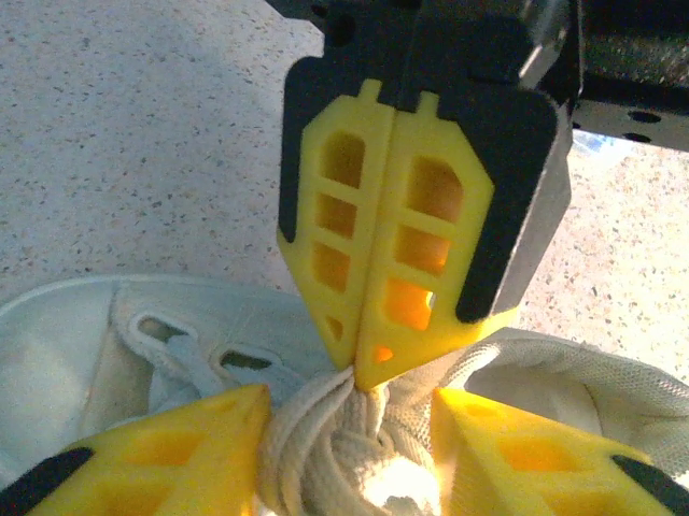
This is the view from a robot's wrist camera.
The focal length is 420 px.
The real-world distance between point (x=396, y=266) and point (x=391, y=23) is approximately 4cm.
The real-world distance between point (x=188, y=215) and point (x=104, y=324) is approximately 9cm.
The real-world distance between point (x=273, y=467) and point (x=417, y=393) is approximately 5cm.
